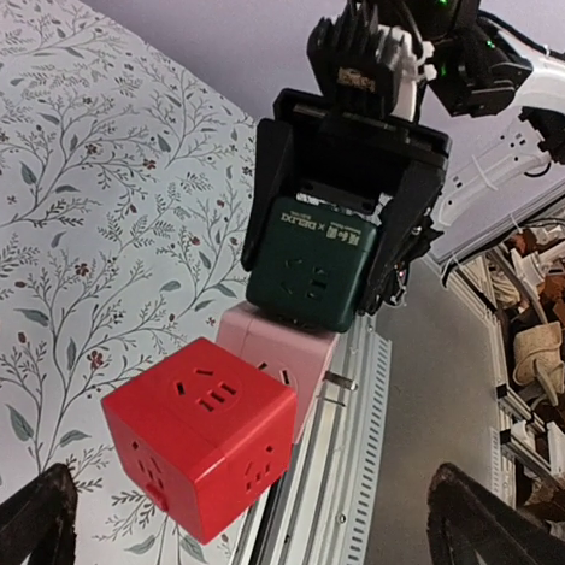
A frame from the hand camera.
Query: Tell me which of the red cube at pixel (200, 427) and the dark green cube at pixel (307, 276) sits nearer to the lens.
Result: The red cube
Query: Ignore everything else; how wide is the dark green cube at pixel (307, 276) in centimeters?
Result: 5.2 cm
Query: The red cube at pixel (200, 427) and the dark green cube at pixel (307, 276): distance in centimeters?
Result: 8.9 cm
